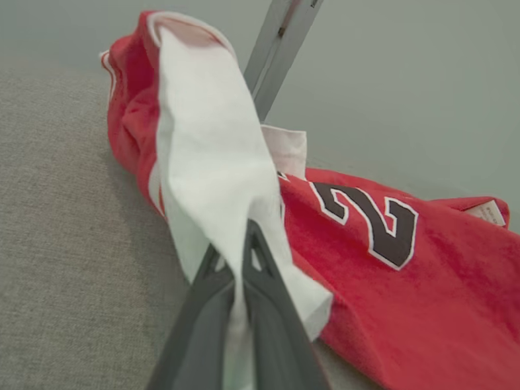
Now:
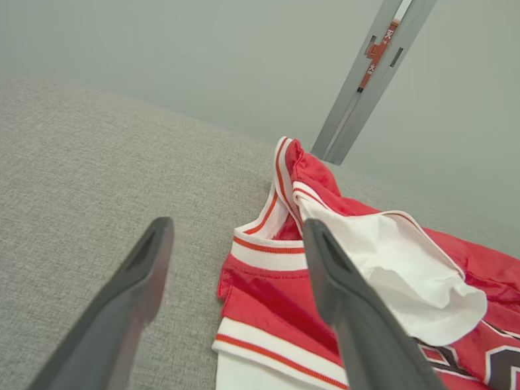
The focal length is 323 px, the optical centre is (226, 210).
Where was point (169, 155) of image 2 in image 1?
[9, 114]
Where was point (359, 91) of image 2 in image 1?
[281, 31]
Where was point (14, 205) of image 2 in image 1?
out of view
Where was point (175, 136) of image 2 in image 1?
[27, 87]
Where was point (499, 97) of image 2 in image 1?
[422, 42]
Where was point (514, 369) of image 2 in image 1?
moved
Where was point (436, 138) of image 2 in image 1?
[360, 87]
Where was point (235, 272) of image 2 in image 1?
hidden
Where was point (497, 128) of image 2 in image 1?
[419, 75]
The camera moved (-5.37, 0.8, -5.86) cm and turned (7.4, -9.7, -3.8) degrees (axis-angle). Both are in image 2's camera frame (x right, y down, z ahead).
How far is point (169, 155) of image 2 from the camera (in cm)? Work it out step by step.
Match in image 1: (9, 114)
Lens distortion: small
Without the rotation = (9, 114) rotated by (-7.4, 9.7, 3.8) degrees = (90, 154)
Parallax in x = 90 - 169 = -79 px
Pixels from centre = 90 - 226 = -136 px
Depth = (focal length · move right - pixels from centre · move ahead) / parallax = (323 · (-5.37) - (-136) · (-5.86)) / (-79) = (-1734.51 - 796.96) / (-79) = -2531.47 / (-79) = 32.0 cm
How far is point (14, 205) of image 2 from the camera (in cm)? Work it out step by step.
Match in image 1: out of view, so can't triangulate
Depth by eye ≈ 21.5 cm
